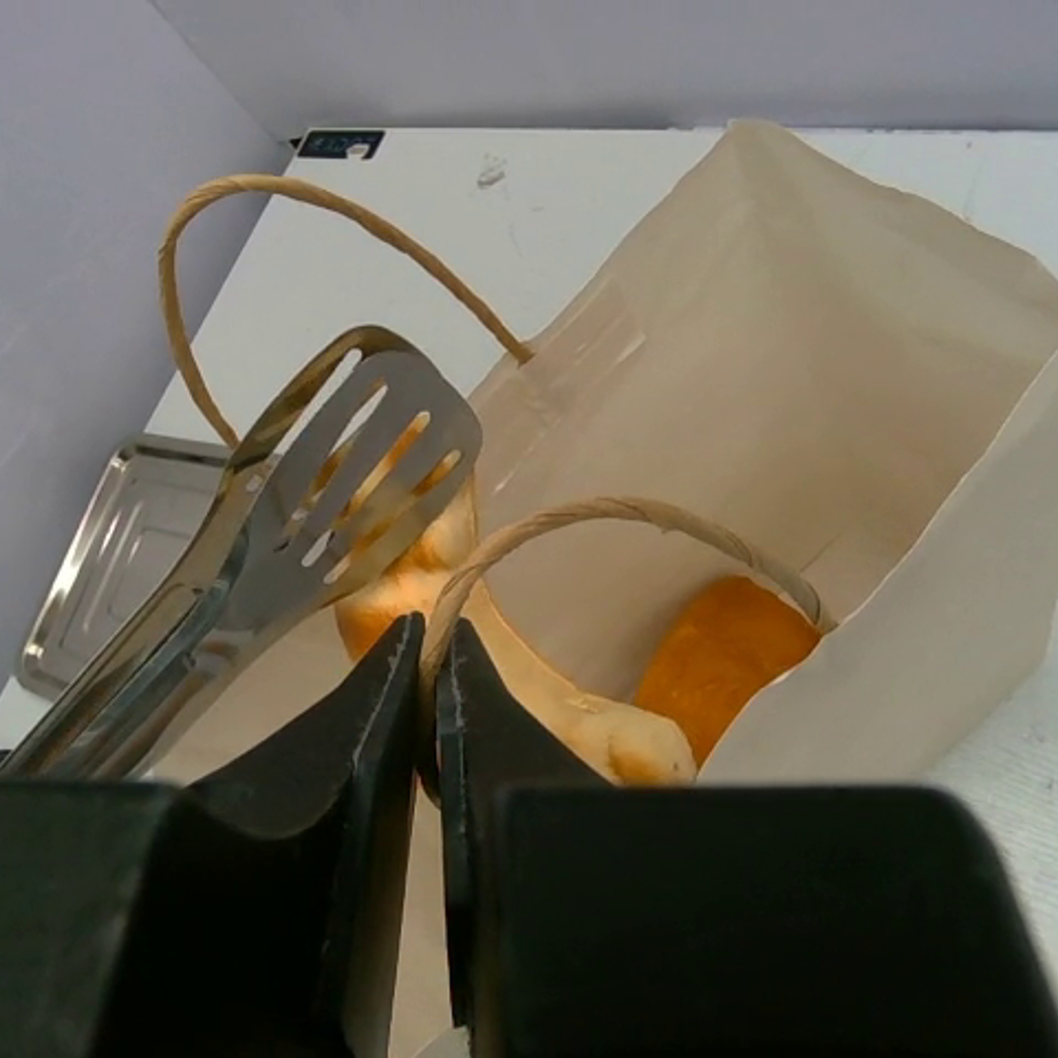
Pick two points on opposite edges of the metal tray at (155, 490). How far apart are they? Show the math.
Real span: about 25.7 cm
Edge pixels: (53, 696), (180, 442)
Span in pixels = sqrt((180 - 53)^2 + (696 - 442)^2) = 284 px
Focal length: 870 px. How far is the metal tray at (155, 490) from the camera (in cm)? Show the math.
Depth = focal length * real span / span in pixels = 870 * 25.7 / 284 = 78.7 cm
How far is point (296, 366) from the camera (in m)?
0.780
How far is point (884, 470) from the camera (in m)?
0.394
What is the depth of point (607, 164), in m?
0.693
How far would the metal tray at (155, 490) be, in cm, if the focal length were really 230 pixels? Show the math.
Depth = focal length * real span / span in pixels = 230 * 25.7 / 284 = 20.8 cm
